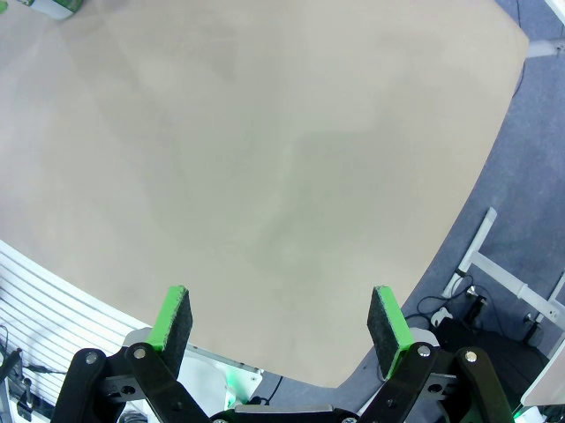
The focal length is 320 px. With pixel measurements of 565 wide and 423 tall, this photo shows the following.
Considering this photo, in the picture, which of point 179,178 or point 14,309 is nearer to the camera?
point 179,178

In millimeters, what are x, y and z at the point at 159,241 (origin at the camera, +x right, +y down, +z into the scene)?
(-140, 26, 344)

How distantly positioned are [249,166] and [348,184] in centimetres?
10.9

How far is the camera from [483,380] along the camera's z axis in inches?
2.95

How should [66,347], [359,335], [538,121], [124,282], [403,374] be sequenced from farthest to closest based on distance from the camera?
[538,121], [66,347], [359,335], [124,282], [403,374]

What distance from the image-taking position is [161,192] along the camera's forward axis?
329 mm

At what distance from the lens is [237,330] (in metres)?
0.384

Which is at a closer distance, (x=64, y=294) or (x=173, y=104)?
(x=173, y=104)

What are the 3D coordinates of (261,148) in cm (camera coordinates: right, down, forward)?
(-2.3, -7.2, 32.8)

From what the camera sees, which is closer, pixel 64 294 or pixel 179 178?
pixel 179 178

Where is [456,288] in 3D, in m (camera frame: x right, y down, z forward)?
(0.879, 0.361, 1.444)

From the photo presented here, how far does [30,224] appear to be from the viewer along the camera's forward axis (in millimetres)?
320

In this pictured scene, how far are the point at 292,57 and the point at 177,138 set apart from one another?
0.147m

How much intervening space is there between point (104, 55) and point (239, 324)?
35.6cm

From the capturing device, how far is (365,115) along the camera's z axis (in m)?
0.329

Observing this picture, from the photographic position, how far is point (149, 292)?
0.359 meters

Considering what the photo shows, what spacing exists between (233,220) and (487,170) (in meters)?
1.414

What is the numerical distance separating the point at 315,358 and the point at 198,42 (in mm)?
413

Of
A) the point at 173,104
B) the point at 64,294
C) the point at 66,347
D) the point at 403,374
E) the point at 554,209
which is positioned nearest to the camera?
the point at 403,374

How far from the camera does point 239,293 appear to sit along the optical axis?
1.215 ft

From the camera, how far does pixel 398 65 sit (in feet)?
1.039

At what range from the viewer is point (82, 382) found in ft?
0.239
